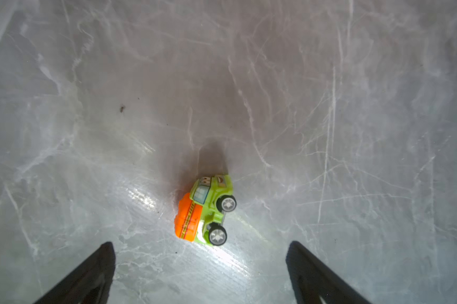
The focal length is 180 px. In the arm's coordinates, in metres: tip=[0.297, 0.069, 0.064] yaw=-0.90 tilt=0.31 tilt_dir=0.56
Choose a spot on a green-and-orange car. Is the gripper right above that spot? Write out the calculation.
Green-and-orange car: pixel (204, 205)
Where the gripper would land: (199, 223)
Gap right in the picture ≈ 0.004 m
Gap up in the picture ≈ 0.012 m
Picture right, in the arm's axes = (cos(yaw), sin(yaw)) = (cos(-0.90), sin(-0.90)) = (0.622, -0.783)
Picture up, in the arm's axes = (-sin(yaw), cos(yaw)) = (0.783, 0.622)
Move = gap right × picture right + gap up × picture up = 0.004 × (0.622, -0.783) + 0.012 × (0.783, 0.622) = (0.012, 0.004) m
New position = tip + move = (0.297, 0.069) + (0.012, 0.004) = (0.309, 0.073) m
Length of the move = √(0.012² + 0.004²) = 0.013 m
Lined up (within 0.02 m)? 0.013 < 0.02, so yes
